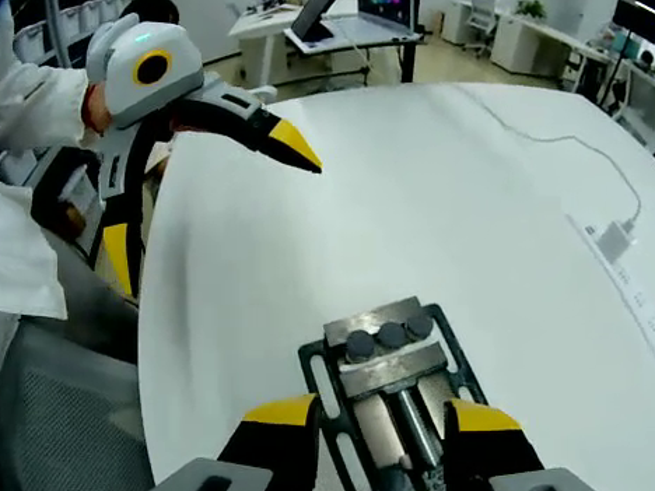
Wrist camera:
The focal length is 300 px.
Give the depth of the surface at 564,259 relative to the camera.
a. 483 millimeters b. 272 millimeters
b
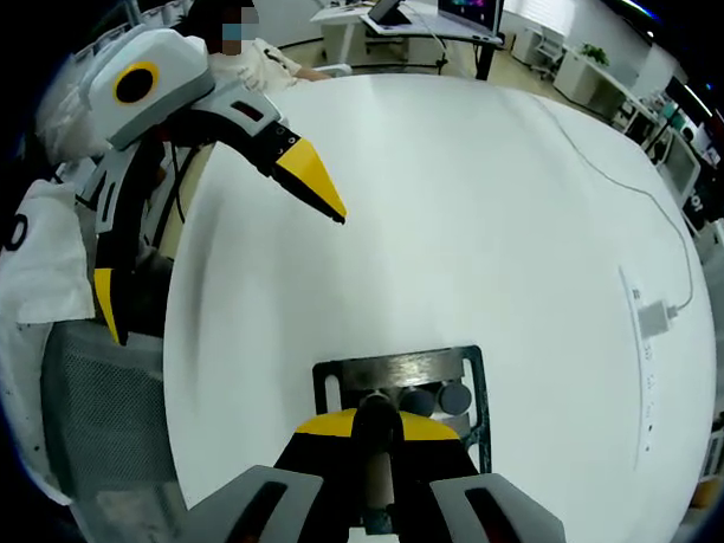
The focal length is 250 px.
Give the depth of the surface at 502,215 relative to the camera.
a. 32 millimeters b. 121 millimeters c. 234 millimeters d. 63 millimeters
c
